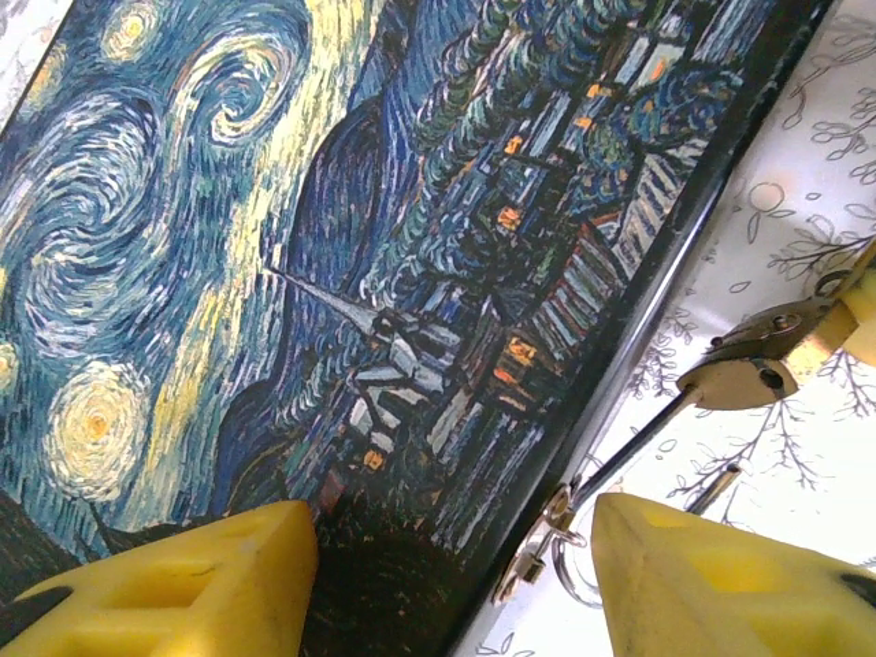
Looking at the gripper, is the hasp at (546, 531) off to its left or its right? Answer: Right
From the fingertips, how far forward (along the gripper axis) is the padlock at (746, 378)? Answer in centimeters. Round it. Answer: Approx. 3 centimeters
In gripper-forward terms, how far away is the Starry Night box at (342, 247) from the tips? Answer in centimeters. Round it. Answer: Approx. 3 centimeters
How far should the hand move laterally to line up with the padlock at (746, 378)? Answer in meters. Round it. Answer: 0.06 meters right
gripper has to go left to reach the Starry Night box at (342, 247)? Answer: Yep
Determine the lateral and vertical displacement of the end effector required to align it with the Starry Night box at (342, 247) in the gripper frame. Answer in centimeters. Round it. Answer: 2 centimeters left and 4 centimeters up
